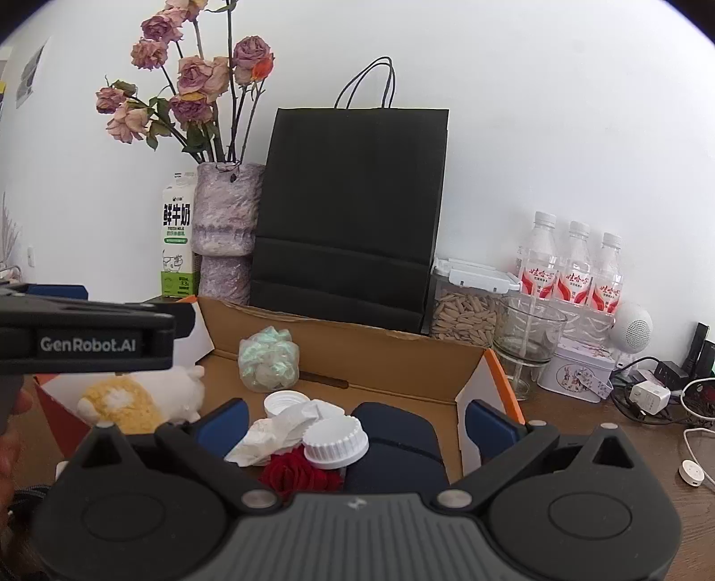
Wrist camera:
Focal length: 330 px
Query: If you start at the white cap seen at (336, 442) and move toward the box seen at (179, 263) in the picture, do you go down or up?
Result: Up
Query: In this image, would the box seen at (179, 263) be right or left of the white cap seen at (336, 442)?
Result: Left
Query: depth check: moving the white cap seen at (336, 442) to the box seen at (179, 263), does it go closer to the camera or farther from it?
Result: Farther
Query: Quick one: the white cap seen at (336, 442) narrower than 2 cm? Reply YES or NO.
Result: NO
